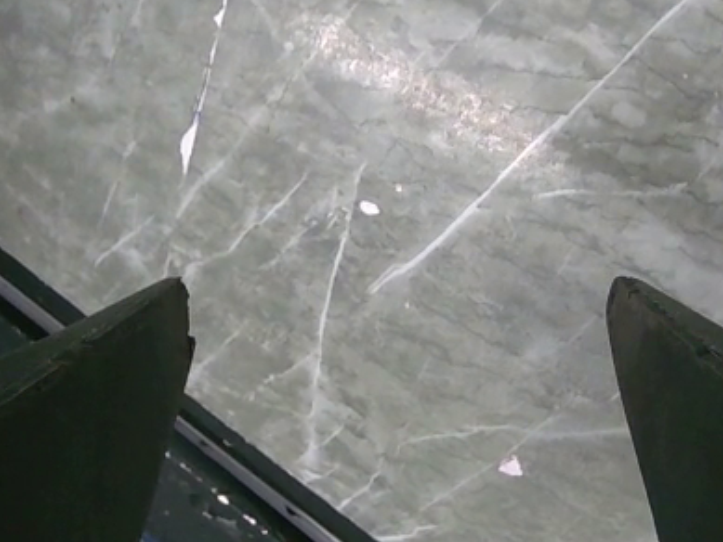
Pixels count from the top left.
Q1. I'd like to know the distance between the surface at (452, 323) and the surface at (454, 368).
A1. 0.017 m.

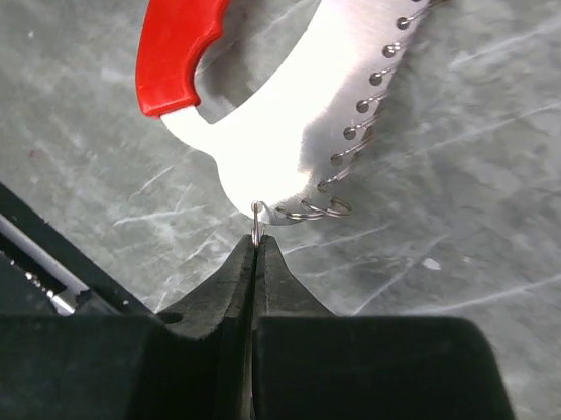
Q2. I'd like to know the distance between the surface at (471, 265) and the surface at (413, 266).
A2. 0.026 m.

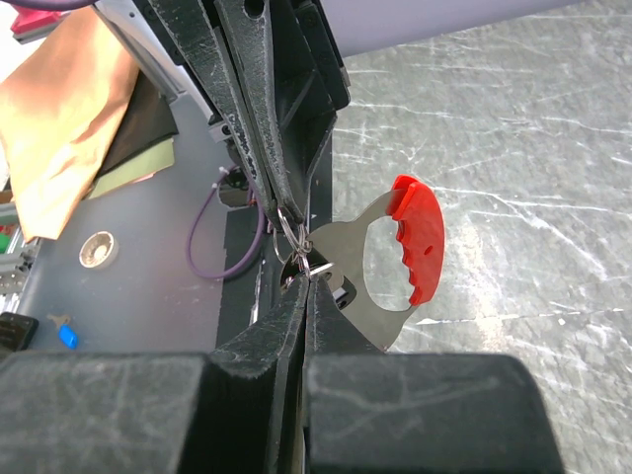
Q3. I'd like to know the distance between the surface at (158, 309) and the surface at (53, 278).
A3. 0.235 m.

